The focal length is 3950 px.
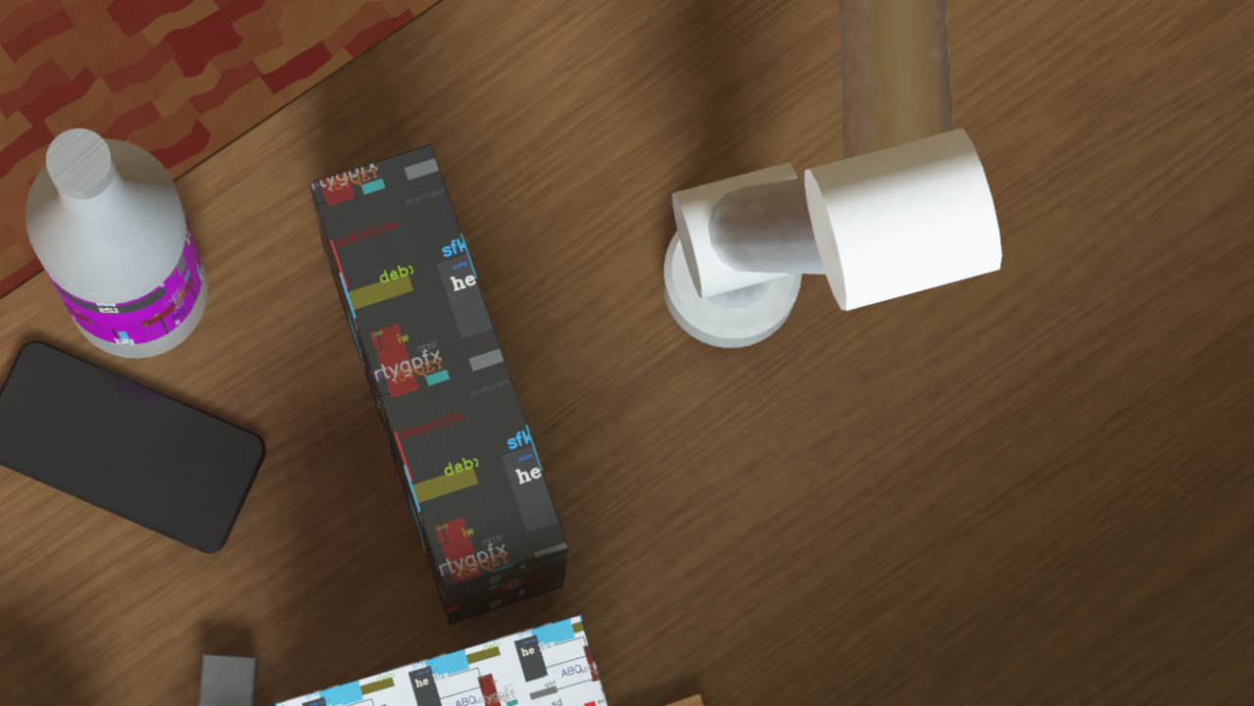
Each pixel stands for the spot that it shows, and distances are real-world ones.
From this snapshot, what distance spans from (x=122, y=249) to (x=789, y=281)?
38.0 cm

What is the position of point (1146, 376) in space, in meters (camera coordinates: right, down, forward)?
(0.281, 0.012, 2.134)

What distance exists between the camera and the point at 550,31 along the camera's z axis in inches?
84.96

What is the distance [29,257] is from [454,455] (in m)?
0.941

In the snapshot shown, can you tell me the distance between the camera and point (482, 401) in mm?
1957

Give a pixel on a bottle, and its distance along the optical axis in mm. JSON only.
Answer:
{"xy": [117, 244], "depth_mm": 1908}

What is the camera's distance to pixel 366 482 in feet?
6.922

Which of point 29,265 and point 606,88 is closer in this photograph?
point 606,88

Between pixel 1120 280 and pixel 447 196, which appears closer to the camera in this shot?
pixel 447 196

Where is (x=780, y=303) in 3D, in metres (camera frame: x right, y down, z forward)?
(0.081, -0.026, 2.099)

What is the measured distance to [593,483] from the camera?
6.934 ft

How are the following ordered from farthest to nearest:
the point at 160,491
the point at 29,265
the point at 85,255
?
the point at 29,265 > the point at 160,491 > the point at 85,255

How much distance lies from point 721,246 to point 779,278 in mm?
171

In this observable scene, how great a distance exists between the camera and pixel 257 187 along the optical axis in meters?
2.137

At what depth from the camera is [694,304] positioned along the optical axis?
209.7 centimetres

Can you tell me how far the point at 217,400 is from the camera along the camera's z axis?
2115 mm

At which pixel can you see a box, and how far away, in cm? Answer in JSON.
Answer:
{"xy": [440, 384], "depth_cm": 195.8}

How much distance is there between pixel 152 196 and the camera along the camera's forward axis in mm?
1918

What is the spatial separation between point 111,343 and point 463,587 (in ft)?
0.841
